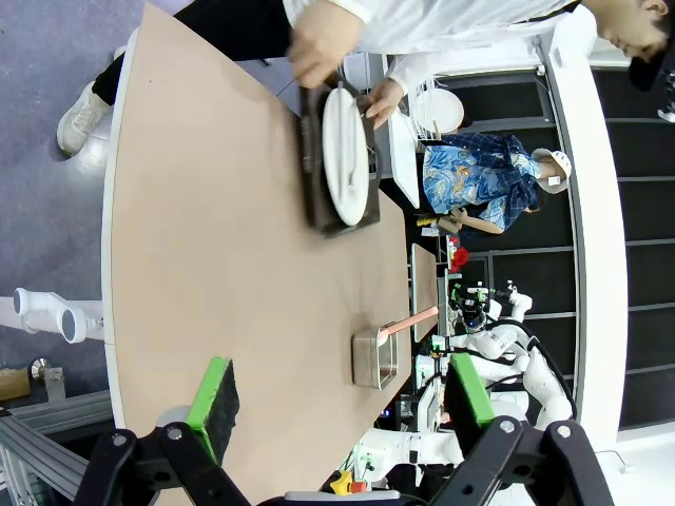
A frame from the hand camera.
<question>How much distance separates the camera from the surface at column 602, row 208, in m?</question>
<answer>3.75</answer>
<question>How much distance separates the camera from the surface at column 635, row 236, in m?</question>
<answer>3.57</answer>
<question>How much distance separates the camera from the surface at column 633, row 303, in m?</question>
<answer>3.54</answer>
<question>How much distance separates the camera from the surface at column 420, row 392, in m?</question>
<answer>2.21</answer>
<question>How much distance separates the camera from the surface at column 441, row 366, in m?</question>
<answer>2.21</answer>
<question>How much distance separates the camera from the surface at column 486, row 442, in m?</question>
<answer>0.09</answer>
